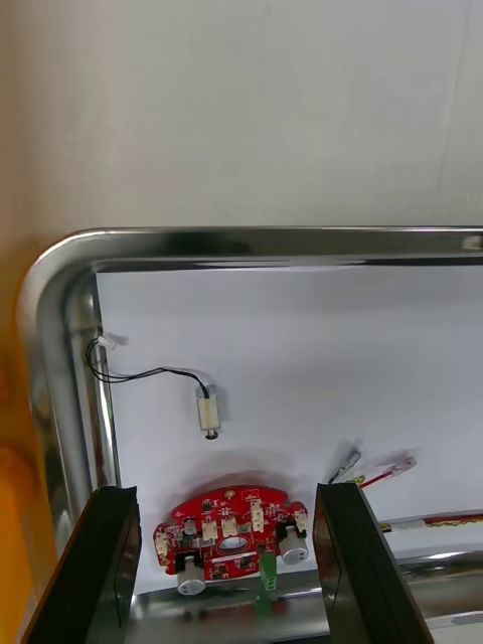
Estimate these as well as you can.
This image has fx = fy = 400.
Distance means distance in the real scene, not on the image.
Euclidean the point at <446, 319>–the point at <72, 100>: 21 cm
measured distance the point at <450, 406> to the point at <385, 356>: 6 cm
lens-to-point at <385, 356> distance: 22 cm
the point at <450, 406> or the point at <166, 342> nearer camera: The point at <166, 342>
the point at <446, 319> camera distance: 22 cm
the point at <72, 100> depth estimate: 16 cm
